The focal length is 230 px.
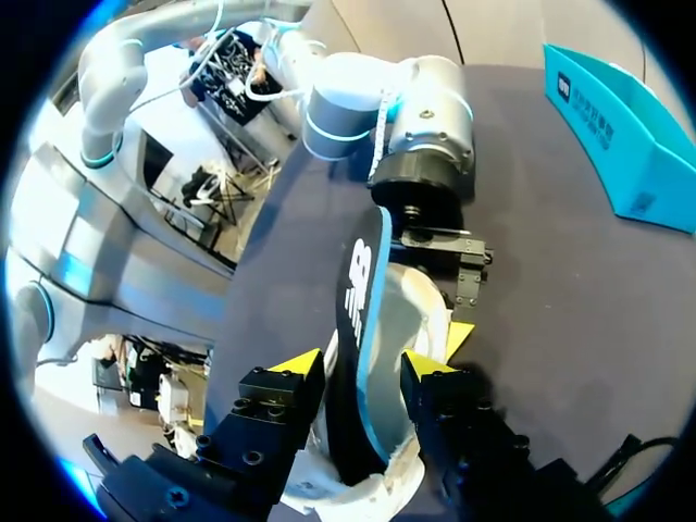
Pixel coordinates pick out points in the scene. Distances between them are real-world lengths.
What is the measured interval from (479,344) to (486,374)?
0.033 meters

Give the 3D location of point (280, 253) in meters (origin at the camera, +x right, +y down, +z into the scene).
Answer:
(-0.138, -0.022, 0.362)

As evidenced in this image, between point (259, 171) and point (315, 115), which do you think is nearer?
point (315, 115)

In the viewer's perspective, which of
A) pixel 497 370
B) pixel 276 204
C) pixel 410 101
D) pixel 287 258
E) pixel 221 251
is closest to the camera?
pixel 497 370

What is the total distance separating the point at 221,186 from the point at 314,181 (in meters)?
1.892

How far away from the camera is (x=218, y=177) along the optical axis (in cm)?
173.9

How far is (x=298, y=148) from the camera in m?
0.506

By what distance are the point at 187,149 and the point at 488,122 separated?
117.20 inches

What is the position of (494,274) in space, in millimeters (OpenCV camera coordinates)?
(141, 8, 218)

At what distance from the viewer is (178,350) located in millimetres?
873

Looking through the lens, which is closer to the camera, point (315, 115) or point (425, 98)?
point (425, 98)

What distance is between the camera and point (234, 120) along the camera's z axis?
104.5cm

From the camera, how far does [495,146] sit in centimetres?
28.1

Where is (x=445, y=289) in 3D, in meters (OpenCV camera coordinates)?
(0.088, 0.024, 0.235)

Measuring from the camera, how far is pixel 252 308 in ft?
1.116

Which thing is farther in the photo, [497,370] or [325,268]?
[325,268]

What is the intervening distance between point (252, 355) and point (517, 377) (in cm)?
34.8

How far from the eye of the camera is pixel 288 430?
63 mm

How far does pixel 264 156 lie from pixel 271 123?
1.160m

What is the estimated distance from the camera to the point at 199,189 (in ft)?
5.545

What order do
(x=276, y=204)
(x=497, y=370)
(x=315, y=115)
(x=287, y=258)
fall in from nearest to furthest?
(x=497, y=370)
(x=315, y=115)
(x=287, y=258)
(x=276, y=204)

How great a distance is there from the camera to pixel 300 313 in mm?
297

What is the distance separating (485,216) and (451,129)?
0.115 meters
